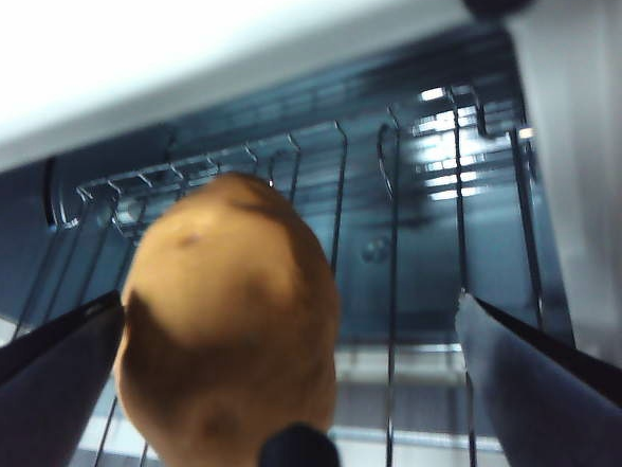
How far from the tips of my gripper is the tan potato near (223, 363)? 0.031m
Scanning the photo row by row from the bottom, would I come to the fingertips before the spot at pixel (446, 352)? no
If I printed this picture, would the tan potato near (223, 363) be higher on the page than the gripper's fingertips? no
